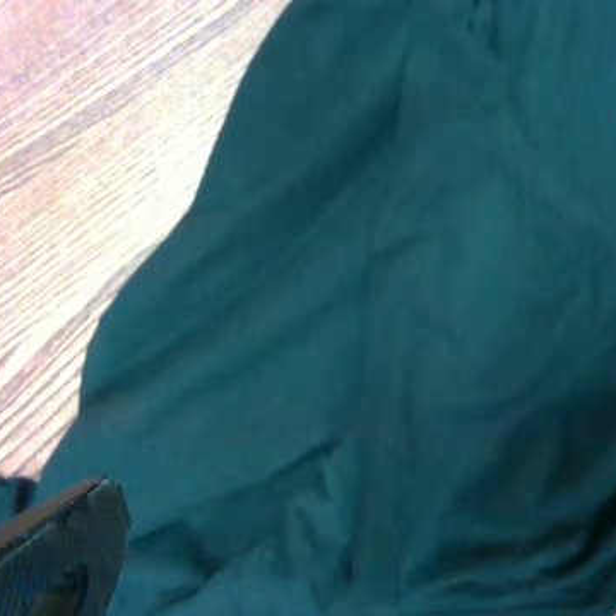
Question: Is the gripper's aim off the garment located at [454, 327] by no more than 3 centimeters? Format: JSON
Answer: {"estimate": false}

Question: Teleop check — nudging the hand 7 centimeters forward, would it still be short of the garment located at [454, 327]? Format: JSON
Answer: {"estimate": true}

